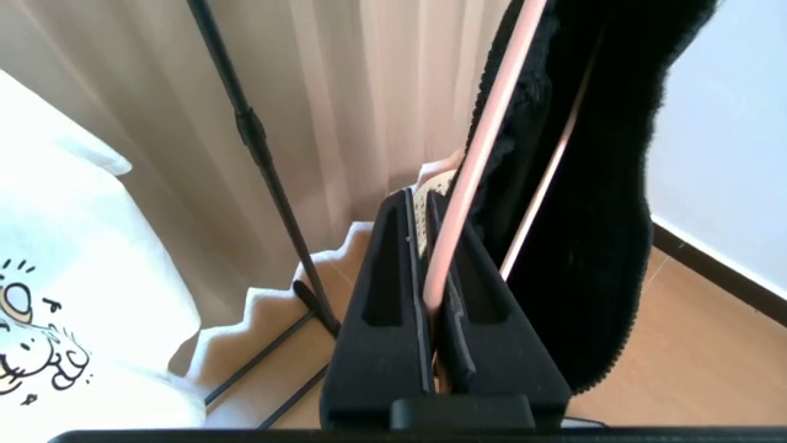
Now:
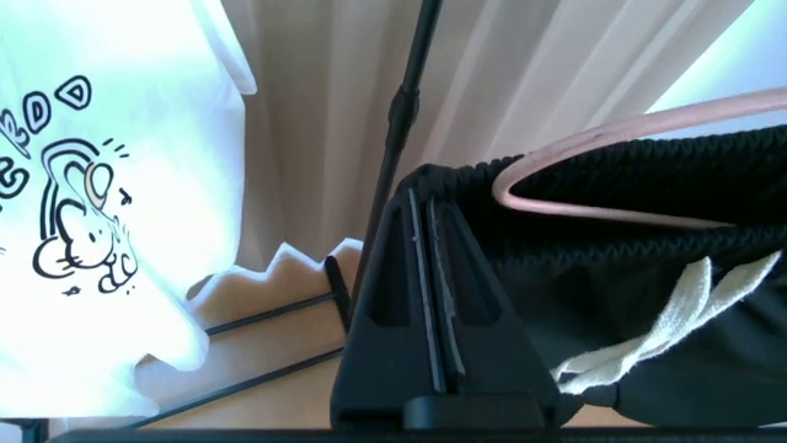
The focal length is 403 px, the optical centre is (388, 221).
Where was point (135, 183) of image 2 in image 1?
[57, 290]
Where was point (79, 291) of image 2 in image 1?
[36, 397]
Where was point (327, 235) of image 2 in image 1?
[280, 264]
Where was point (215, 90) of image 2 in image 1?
[87, 184]
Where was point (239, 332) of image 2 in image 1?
[241, 384]
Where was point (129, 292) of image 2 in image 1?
[89, 381]
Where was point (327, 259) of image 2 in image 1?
[294, 284]
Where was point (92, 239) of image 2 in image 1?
[26, 348]
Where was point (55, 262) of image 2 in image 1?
[1, 379]
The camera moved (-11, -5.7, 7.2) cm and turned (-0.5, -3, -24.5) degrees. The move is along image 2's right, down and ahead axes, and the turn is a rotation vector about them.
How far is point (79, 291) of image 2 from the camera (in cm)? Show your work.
Same point in image 1: (36, 397)
Lens distortion: small
Corrected for the turn = (36, 397) rotated by (0.5, 3, 24.5) degrees = (34, 235)
Shift in y = 235 - 291 = -56 px
Pixels from centre = 235 - 221 = 14 px
Depth = (focal length * move down - pixels from centre * move ahead) / shift = (403 * (-5.7) - 14 * 7.2) / (-56) = (-2297.1 - 100.8) / (-56) = -2397.9 / (-56) = 42.8 cm
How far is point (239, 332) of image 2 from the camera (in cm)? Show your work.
Same point in image 1: (241, 384)
Lens distortion: small
Corrected for the turn = (241, 384) rotated by (0.5, 3, 24.5) degrees = (212, 307)
Shift in x = 212 - 239 = -27 px
Pixels from centre = 212 - 388 = -176 px
Depth = (focal length * move right - pixels from centre * move ahead) / shift = (403 * (-11) - (-176) * 7.2) / (-27) = (-4433 - (-1267.2)) / (-27) = -3165.8 / (-27) = 117.3 cm
